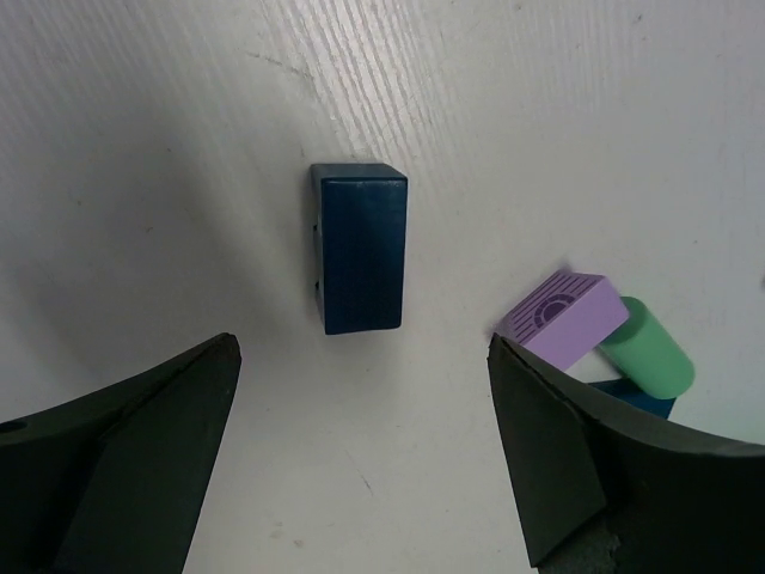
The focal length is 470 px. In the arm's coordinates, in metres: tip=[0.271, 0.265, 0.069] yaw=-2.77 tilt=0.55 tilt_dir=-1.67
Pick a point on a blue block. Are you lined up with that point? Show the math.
Blue block: pixel (359, 249)
Where the gripper would land: (346, 311)
Gap right in the picture ≈ 0.004 m
Gap up in the picture ≈ 0.024 m
Picture right, in the arm's axes = (cos(yaw), sin(yaw)) = (cos(-2.77), sin(-2.77)) = (-0.932, -0.363)
Picture up, in the arm's axes = (-sin(yaw), cos(yaw)) = (0.363, -0.932)
Move = gap right · picture right + gap up · picture up = 0.004 · (-0.932, -0.363) + 0.024 · (0.363, -0.932) = (0.005, -0.024) m
Target = tip + move = (0.271, 0.265) + (0.005, -0.024) = (0.276, 0.241) m
Length of the move = √(0.005² + (-0.024)²) = 0.025 m
Lined up (within 0.02 m)? 0.025 ≥ 0.02, so no
